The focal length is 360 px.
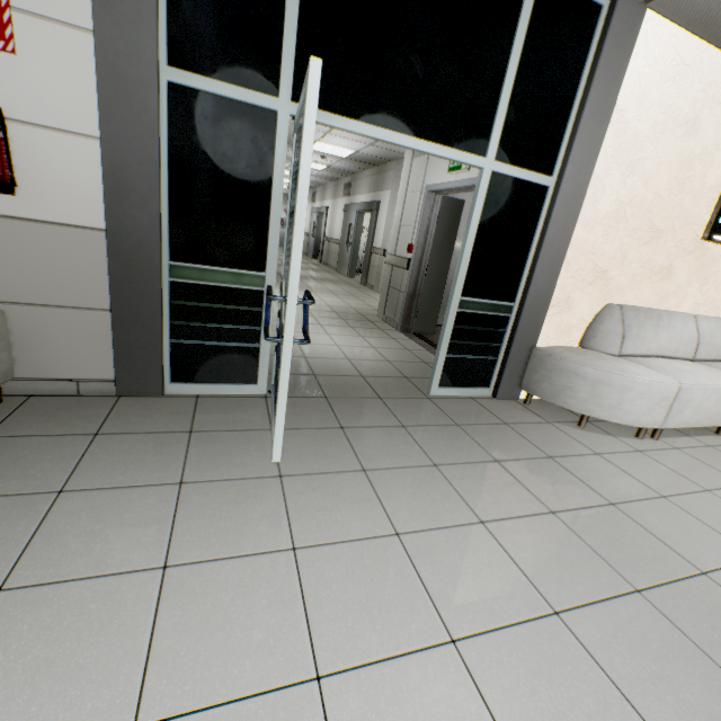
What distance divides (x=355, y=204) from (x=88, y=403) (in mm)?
10763

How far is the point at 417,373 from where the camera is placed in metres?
4.04

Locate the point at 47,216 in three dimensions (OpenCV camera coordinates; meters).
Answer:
(-1.83, -0.84, 2.11)

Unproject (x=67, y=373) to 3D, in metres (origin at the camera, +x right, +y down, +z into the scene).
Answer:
(-1.98, 0.09, 2.43)

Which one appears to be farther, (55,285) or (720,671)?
(55,285)

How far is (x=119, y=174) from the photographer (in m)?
2.13

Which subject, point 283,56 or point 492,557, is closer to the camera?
point 492,557

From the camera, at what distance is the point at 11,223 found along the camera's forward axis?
81.6 inches

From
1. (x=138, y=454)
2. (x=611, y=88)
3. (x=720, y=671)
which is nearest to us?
(x=720, y=671)

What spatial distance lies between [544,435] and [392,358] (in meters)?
1.90

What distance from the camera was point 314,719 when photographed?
1.04 metres

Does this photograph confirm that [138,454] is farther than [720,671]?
Yes

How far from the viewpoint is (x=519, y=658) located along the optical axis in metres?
1.29

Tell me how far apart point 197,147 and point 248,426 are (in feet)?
5.93

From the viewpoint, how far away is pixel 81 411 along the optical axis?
2.29 m

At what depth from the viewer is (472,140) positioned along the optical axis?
2.77 metres

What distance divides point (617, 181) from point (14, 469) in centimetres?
476

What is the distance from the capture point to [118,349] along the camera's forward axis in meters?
2.46

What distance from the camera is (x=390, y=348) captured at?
4.81m

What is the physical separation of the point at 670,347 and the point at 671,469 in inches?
64.3

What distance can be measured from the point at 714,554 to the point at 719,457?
1.74 m

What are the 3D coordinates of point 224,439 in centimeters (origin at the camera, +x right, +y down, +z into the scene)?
(-85, 50, 226)

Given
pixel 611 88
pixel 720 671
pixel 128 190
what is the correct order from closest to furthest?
1. pixel 720 671
2. pixel 128 190
3. pixel 611 88
